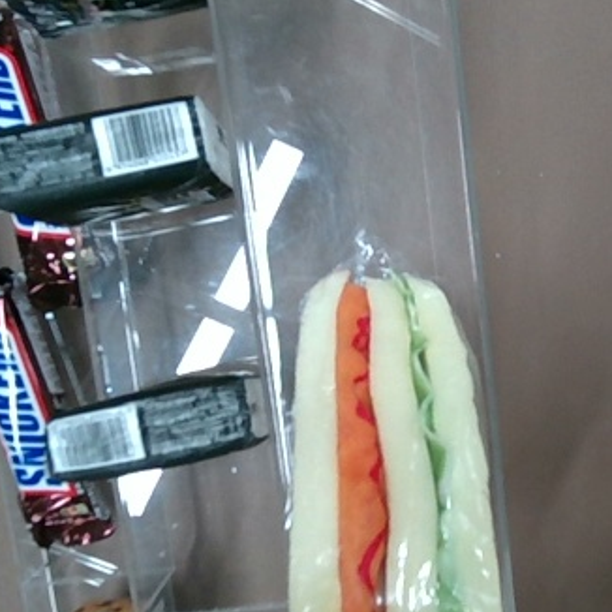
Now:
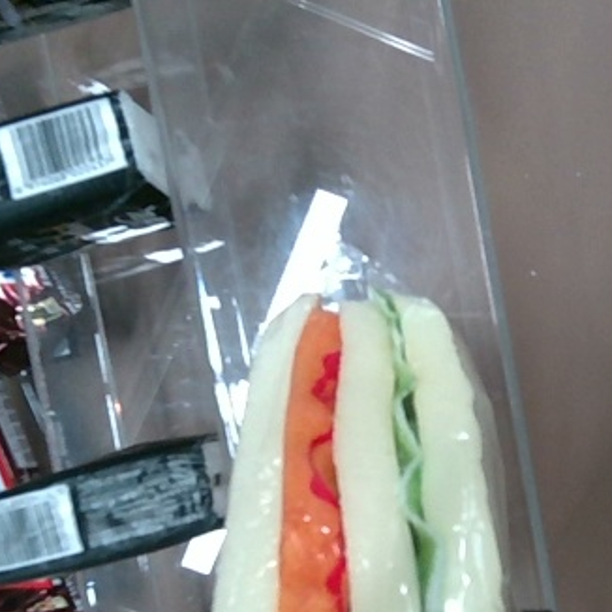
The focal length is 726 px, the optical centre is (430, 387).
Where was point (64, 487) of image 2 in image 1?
[132, 406]
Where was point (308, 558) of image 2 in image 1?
[356, 458]
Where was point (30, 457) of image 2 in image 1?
[59, 384]
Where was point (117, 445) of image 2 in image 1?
[138, 376]
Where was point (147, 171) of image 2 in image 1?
[212, 162]
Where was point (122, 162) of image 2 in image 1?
[195, 154]
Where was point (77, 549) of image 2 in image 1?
[141, 455]
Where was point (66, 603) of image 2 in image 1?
[88, 510]
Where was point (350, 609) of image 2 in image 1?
[386, 491]
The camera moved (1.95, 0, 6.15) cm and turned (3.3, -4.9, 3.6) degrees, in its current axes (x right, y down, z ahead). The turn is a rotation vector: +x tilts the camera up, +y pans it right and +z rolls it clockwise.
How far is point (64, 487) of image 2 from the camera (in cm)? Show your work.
Same point in image 1: (132, 406)
Lens distortion: small
Corrected for the turn = (132, 406) rotated by (-3.3, 4.9, -3.6) degrees = (204, 463)
Disparity in x = 204 - 64 = 140 px
Pixels from centre = 204 - 430 = -226 px
Depth = (focal length * move right - pixels from centre * move ahead) / disparity = (726 * 1.95 - (-226) * 6.15) / 140 = (1415.7 - (-1389.9)) / 140 = 2805.6 / 140 = 20.0 cm
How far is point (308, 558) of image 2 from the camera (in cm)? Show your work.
Same point in image 1: (356, 458)
Lens distortion: small
Corrected for the turn = (356, 458) rotated by (-3.3, 4.9, -3.6) degrees = (424, 503)
Disparity in x = 424 - 308 = 116 px
Pixels from centre = 424 - 430 = -6 px
Depth = (focal length * move right - pixels from centre * move ahead) / disparity = (726 * 1.95 - (-6) * 6.15) / 116 = (1415.7 - (-36.9)) / 116 = 1452.6 / 116 = 12.5 cm
